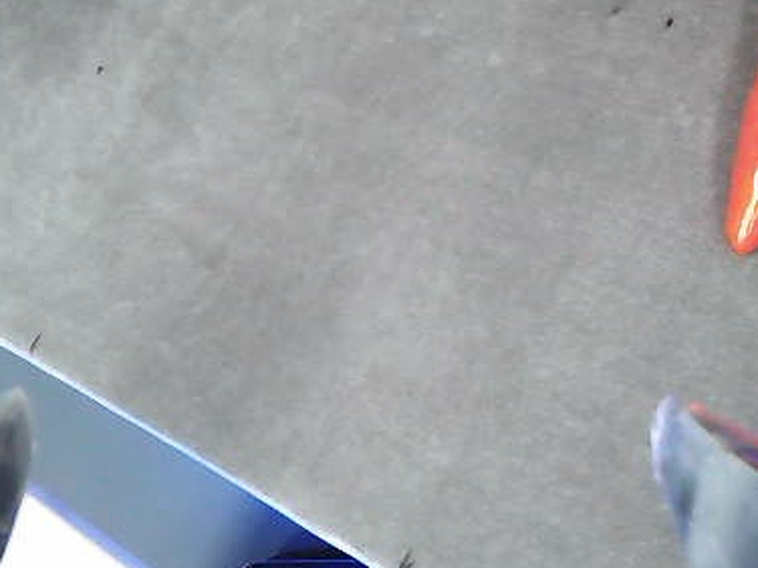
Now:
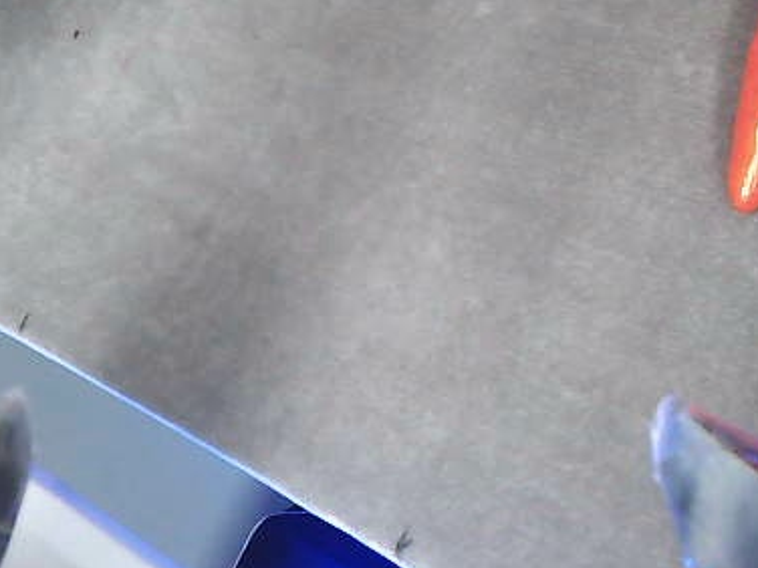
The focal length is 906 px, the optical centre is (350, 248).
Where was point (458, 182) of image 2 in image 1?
[468, 218]
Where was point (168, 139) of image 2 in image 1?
[186, 171]
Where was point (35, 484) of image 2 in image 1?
[39, 502]
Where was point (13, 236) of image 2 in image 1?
[28, 259]
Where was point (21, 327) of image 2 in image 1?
[31, 347]
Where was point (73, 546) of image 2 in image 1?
[75, 564]
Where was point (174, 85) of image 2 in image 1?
[194, 120]
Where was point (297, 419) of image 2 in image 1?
[304, 442]
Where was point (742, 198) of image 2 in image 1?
[739, 240]
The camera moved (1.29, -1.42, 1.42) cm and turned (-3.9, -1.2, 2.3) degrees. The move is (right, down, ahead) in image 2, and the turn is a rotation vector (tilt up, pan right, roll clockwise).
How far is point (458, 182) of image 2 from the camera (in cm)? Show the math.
Match in image 1: (468, 218)
Lens distortion: small
Corrected for the turn = (468, 218) rotated by (3.9, 1.2, -2.3) degrees = (485, 151)
Shift in y = 151 - 182 = -31 px
Pixels from centre = 151 - 248 = -97 px
Depth = (focal length · move down - pixels from centre · move ahead) / shift = (906 · (-1.42) - (-97) · 1.42) / (-31) = (-1286.52 - (-137.74)) / (-31) = -1148.78 / (-31) = 37.1 cm
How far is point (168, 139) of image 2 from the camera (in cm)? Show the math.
Match in image 1: (186, 171)
Lens distortion: small
Corrected for the turn = (186, 171) rotated by (3.9, 1.2, -2.3) degrees = (200, 115)
Shift in x = 200 - 168 = 32 px
Pixels from centre = 200 - 350 = -150 px
Depth = (focal length · move right - pixels from centre · move ahead) / shift = (906 · 1.29 - (-150) · 1.42) / 32 = (1168.74 - (-213)) / 32 = 1381.74 / 32 = 43.2 cm
